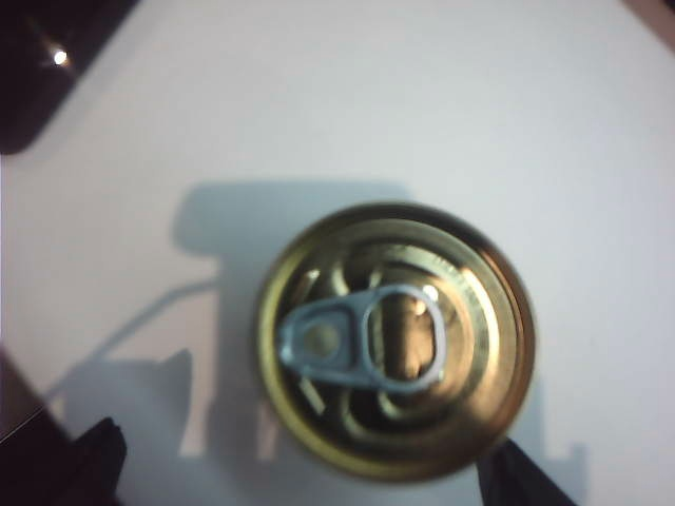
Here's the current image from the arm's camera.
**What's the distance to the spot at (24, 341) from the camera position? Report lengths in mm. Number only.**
164

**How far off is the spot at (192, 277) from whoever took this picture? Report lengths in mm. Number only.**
166

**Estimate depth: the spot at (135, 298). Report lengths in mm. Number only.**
165

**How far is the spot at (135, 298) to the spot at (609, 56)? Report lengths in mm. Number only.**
188

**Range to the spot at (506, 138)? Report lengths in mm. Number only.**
170

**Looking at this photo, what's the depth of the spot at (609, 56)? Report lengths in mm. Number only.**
173

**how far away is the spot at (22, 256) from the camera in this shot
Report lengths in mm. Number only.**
168

